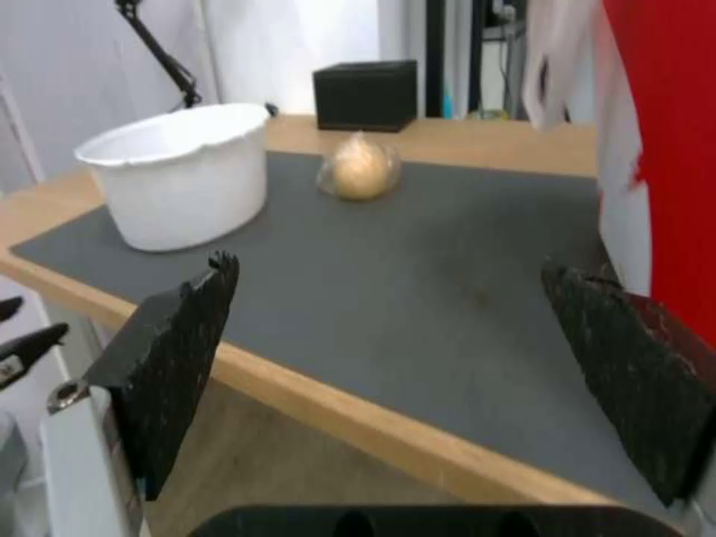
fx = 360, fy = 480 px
Measured across, the bagged pale bun at column 361, row 168 comes to 9 cm.
Between the bagged pale bun at column 361, row 168 and the takeout bag at column 664, row 148, the one that comes first in depth is the takeout bag.
The bagged pale bun at column 361, row 168 lies at a distance from the takeout bag at column 664, row 148 of about 35 cm.
